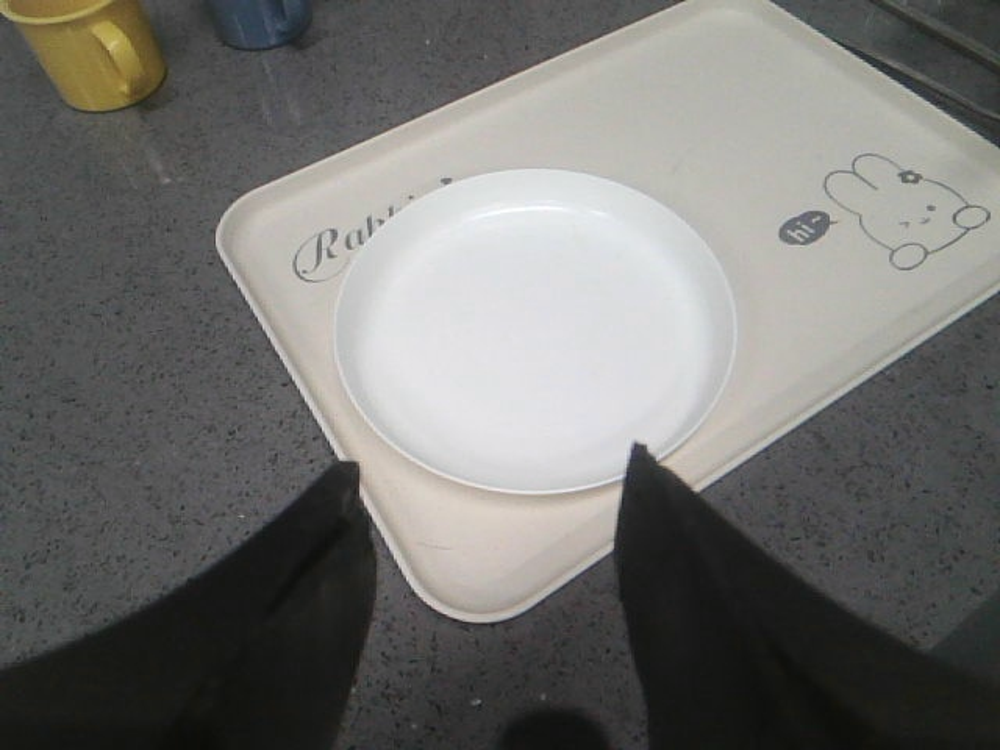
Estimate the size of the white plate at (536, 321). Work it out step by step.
Actual span ≈ 18.2 cm
Edges: (335, 331), (735, 331)
Span in pixels = 735 - 335 = 400 px
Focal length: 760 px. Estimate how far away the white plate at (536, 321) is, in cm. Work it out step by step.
Depth = focal length * actual span / span in pixels = 760 * 18.2 / 400 = 34.6 cm
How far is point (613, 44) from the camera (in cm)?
48.7
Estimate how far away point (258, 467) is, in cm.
33.4
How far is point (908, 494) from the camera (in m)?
0.313
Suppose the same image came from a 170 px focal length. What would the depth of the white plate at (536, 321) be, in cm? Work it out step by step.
Depth = focal length * actual span / span in pixels = 170 * 18.2 / 400 = 7.7 cm
